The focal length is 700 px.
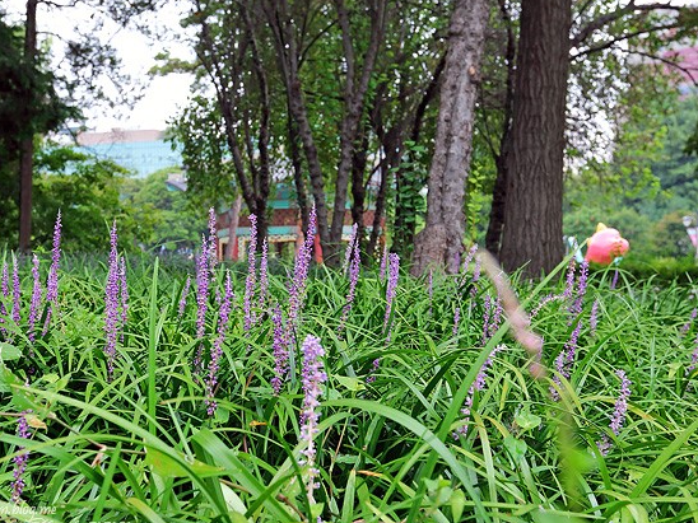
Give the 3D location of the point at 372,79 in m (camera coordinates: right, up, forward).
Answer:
(0.46, 3.59, 14.01)

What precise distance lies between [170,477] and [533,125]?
6203 mm

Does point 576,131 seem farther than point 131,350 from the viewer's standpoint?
Yes

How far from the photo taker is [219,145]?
16611 mm

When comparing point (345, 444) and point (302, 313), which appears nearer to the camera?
point (345, 444)

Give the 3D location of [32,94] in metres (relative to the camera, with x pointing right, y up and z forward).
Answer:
(-5.45, 2.87, 11.97)

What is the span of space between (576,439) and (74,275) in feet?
9.97

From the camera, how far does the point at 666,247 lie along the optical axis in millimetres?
47402

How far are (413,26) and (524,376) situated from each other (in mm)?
13680

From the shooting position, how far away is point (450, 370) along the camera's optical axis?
1.81 metres

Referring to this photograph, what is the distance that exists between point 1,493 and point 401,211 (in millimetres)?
8743

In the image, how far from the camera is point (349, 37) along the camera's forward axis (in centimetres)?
1231

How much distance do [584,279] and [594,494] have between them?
1.43m

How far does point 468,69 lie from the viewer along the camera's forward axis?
16.6 feet

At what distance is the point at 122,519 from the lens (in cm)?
122

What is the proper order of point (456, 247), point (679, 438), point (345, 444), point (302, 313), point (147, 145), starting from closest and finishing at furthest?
point (679, 438) < point (345, 444) < point (302, 313) < point (456, 247) < point (147, 145)

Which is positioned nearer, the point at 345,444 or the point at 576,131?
the point at 345,444

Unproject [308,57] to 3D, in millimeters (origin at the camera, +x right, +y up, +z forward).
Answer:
(-863, 4341, 15105)

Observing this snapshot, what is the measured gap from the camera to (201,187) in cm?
1719

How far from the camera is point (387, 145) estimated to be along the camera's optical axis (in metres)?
16.5

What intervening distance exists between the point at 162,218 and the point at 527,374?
863 inches

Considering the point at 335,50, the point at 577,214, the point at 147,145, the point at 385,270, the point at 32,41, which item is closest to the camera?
the point at 385,270

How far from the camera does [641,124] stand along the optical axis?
57.5 ft
